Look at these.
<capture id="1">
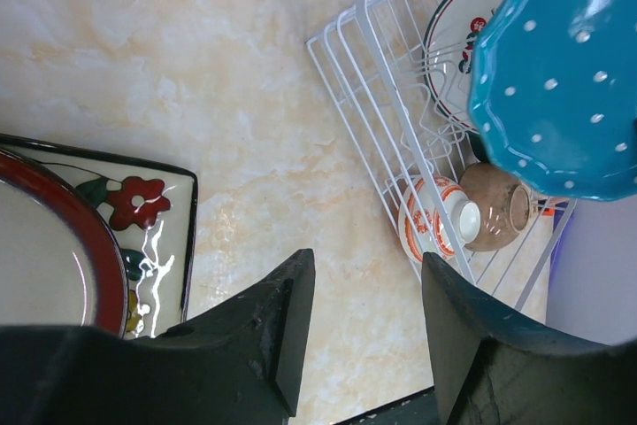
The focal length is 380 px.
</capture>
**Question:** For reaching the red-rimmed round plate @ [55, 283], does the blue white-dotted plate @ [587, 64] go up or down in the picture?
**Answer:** Down

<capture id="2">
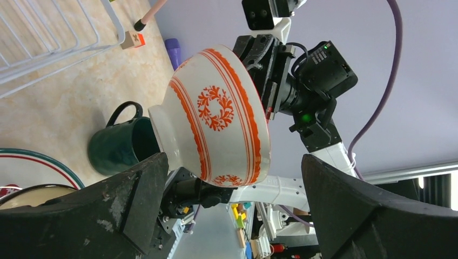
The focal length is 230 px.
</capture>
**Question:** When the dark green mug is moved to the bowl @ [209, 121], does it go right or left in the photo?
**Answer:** Right

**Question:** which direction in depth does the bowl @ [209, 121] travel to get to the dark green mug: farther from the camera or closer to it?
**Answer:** Farther

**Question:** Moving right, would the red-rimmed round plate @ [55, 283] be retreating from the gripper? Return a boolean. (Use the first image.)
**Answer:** False

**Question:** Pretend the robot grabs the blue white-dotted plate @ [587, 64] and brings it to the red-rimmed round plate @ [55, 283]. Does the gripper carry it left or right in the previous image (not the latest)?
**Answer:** Left

